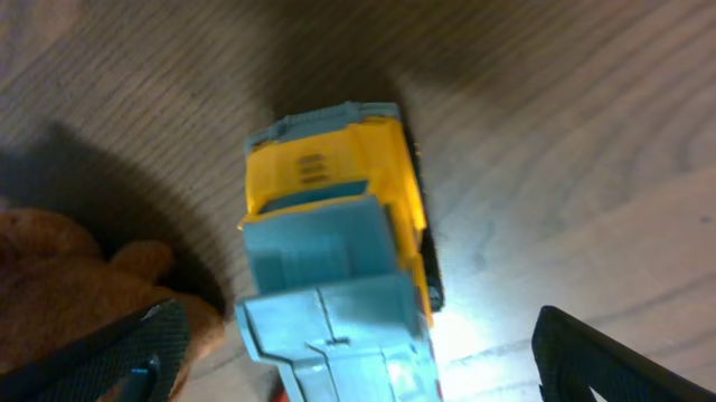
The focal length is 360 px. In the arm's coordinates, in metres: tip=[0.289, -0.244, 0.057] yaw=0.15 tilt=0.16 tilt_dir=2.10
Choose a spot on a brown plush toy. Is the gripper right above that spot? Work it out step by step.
Brown plush toy: pixel (71, 292)
Going straight down, the gripper lands at: (354, 328)
Offset right in the picture ≈ -0.108 m
Offset up in the picture ≈ -0.011 m (measured parallel to the ground, though from here the point appears above the landing spot)
Picture right, in the arm's axes = (cos(yaw), sin(yaw)) = (cos(0.15), sin(0.15)) = (0.989, 0.149)
Picture up, in the arm's axes = (-sin(yaw), cos(yaw)) = (-0.149, 0.989)
Move = offset right * picture right + offset up * picture up = -0.108 * (0.989, 0.149) + (-0.011) * (-0.149, 0.989) = (-0.105, -0.027) m
New position = tip + move = (0.289, -0.244) + (-0.105, -0.027) = (0.184, -0.271) m
Distance to move = sqrt((-0.105)^2 + (-0.027)^2) = 0.108 m
Lined up (within 0.02 m)? 0.108 >= 0.02, so no
